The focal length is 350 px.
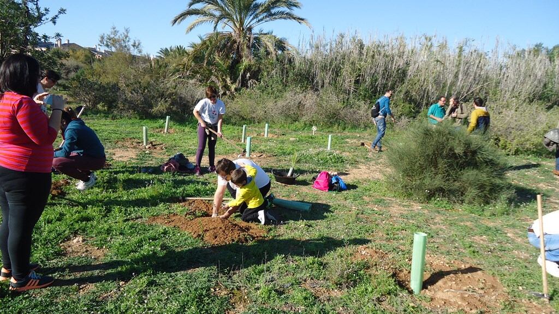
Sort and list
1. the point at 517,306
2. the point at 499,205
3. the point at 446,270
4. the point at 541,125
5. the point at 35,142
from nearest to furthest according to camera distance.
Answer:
1. the point at 35,142
2. the point at 517,306
3. the point at 446,270
4. the point at 499,205
5. the point at 541,125

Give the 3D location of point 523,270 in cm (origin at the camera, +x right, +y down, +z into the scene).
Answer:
(286, 133, 407)

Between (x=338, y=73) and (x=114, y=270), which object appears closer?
(x=114, y=270)

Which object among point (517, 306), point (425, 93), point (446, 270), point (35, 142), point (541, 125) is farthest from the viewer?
point (425, 93)

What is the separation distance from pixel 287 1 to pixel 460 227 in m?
16.4

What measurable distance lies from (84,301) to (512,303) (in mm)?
4068

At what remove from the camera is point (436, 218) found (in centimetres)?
578

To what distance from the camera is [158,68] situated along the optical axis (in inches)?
835

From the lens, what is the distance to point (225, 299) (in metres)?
3.28

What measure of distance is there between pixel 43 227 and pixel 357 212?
4.55 metres

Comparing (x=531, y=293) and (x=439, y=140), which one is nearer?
(x=531, y=293)

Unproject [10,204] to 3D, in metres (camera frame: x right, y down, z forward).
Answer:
(-2.24, 0.39, 2.89)

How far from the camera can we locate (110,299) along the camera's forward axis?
3156 millimetres

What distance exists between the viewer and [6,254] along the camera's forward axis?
3100mm

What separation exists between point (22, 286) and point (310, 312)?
2610 mm

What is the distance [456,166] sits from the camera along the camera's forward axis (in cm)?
662

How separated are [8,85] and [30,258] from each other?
6.38 feet

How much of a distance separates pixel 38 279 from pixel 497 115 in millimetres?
14732

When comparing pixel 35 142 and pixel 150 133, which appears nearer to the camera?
pixel 35 142

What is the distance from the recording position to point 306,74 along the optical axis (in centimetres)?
1925

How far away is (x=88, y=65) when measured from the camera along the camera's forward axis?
2533 centimetres

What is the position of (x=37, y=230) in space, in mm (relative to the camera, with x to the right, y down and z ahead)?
(-3021, 923, 4336)

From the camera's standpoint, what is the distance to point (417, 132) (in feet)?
22.6
